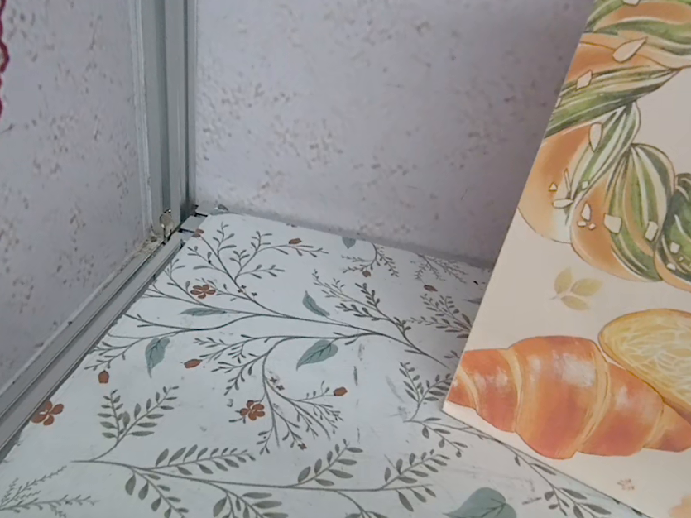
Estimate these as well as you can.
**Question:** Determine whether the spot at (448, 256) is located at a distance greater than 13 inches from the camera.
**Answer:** Yes

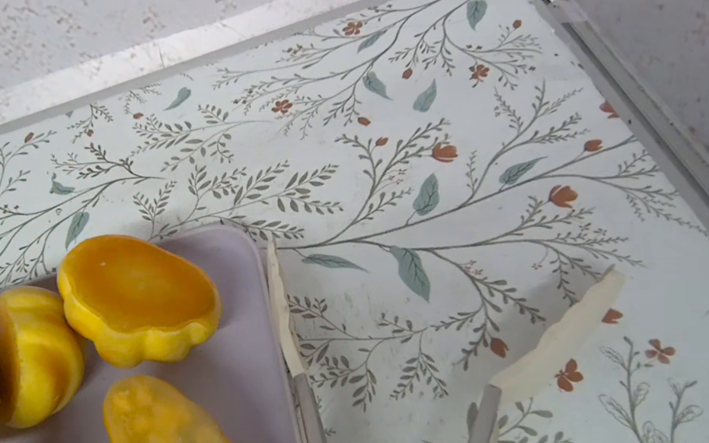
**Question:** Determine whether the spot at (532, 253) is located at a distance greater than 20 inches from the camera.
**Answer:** No

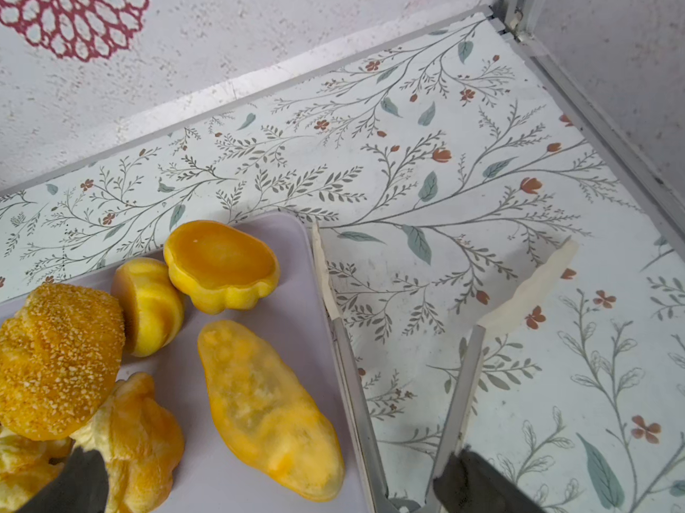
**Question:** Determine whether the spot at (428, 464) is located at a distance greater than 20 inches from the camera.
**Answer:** No

